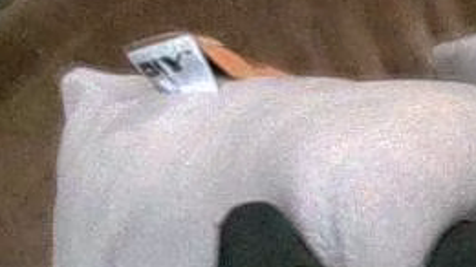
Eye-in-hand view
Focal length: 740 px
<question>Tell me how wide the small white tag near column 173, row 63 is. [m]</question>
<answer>It measures about 0.014 m.</answer>
